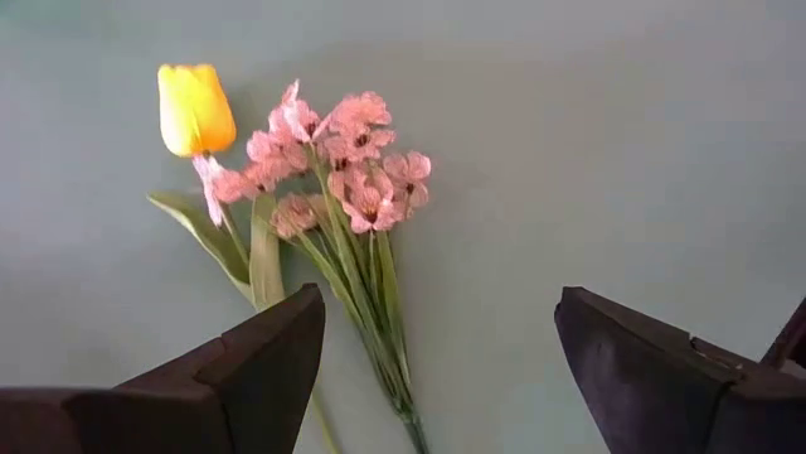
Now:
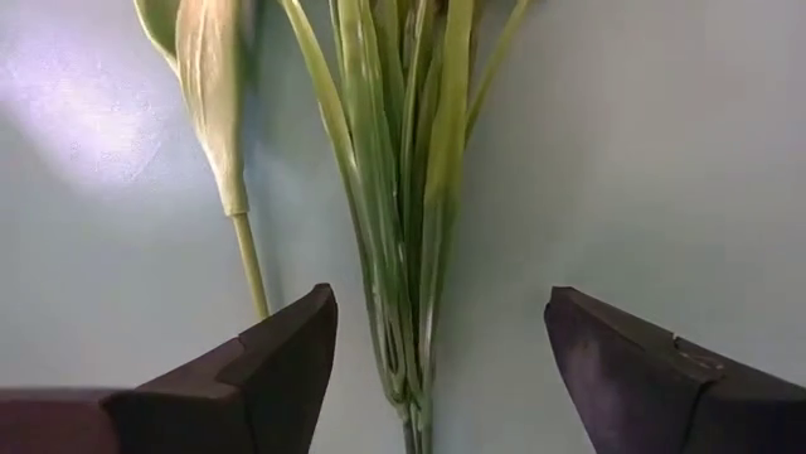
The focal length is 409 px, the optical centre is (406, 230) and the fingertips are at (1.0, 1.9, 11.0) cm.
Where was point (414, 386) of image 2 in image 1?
[408, 403]
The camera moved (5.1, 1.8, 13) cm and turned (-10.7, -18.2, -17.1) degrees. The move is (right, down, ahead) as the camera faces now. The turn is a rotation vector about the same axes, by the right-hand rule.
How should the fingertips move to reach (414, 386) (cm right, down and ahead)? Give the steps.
In image 1: (408, 403)
Lens distortion: small
Corrected for the turn = (408, 403) rotated by (10.7, 18.2, 17.1) degrees = (497, 336)
Parallax in x = 497 - 414 = 83 px
Pixels from centre = 497 - 406 = 91 px
Depth = (focal length × move right - pixels from centre × move ahead) / parallax = (409 × 5.1 - 91 × 13) / 83 = (2085.9 - 1183) / 83 = 902.9 / 83 = 10.9 cm
Right of the camera = (x - centre x) × depth / focal length = (414 - 406) × 10.9 / 409 = 0.2 cm
Down from the camera = (y - centre y) × depth / focal length = (386 - 230) × 10.9 / 409 = 4.2 cm
From the fingertips = (right, down, depth) - fingertips = (0.2, 4.2, 10.9) - (1.0, 1.9, 11.0) = (-0.8, 2.3, -0.1) cm
Would closing now pinch that exact spot? no
